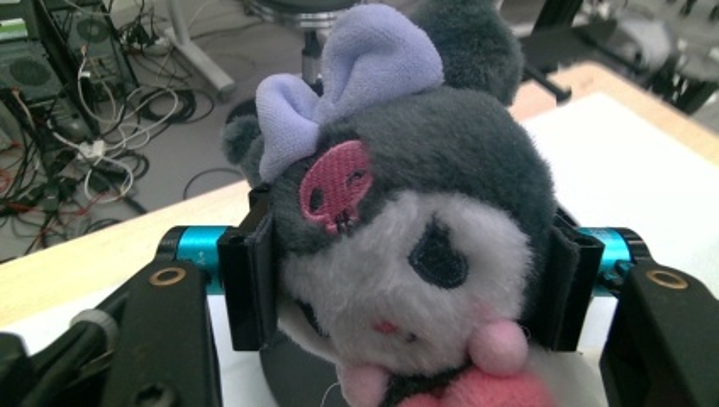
Depth reading at pixel x=297, y=304, in m? Answer in a sentence.
Answer: From the lens, pixel x=297, y=304 is about 0.088m away.
Camera distance of pixel x=83, y=277, in m? Answer in a sentence.
Answer: The distance between the lens and pixel x=83, y=277 is 0.293m.
How far is pixel x=263, y=323 from me, looking through this camera, in m? Answer in a sentence.
Answer: Looking through the camera, pixel x=263, y=323 is about 0.083m away.
Of the two, pixel x=465, y=385 and pixel x=153, y=92, which is closest to the camera? Answer in a sentence.
Answer: In this photo, of pixel x=465, y=385 and pixel x=153, y=92, the one closer to the camera is pixel x=465, y=385.
Depth check: which is nearer the camera, pixel x=613, y=153 or pixel x=489, y=223? Answer in a sentence.
Answer: Checking pixel x=613, y=153 against pixel x=489, y=223, the one with less depth is pixel x=489, y=223.
What's the distance between pixel x=83, y=277 and pixel x=153, y=92, in m? Answer in a sentence.
Answer: The distance of pixel x=83, y=277 from pixel x=153, y=92 is about 1.326m.
What distance is there between pixel x=465, y=385 and pixel x=613, y=153, in m? Answer in a sentence.
Answer: The segment joining pixel x=465, y=385 and pixel x=613, y=153 has a length of 0.490m.
How far do you reckon pixel x=263, y=323 is from pixel x=297, y=304, in m? Answer in a sentence.
Answer: Pixel x=297, y=304 lies at a distance from pixel x=263, y=323 of about 0.009m.
